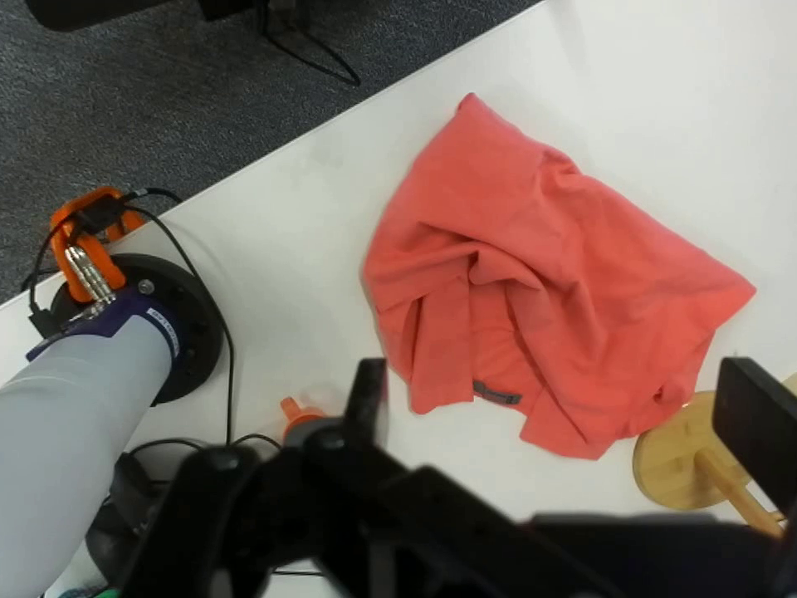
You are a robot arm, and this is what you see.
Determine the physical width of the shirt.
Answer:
26.9 centimeters
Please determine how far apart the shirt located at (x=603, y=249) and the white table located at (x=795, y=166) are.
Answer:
21.9 centimeters
